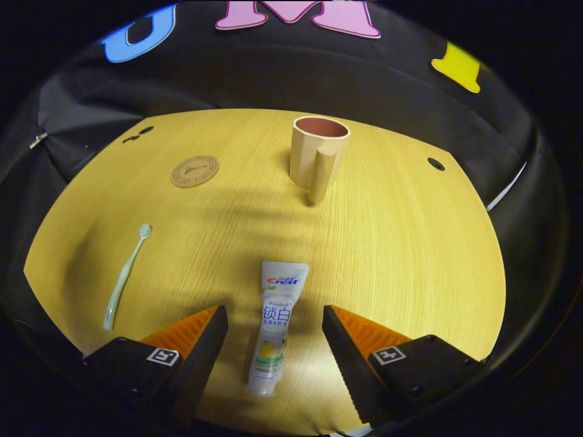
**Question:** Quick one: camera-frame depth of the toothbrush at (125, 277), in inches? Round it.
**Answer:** 7

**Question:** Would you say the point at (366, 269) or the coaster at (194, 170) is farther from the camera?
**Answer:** coaster at (194, 170)

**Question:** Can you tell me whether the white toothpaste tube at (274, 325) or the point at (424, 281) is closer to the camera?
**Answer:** white toothpaste tube at (274, 325)

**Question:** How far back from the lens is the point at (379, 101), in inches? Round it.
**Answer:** 15

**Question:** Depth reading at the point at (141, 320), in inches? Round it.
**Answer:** 6

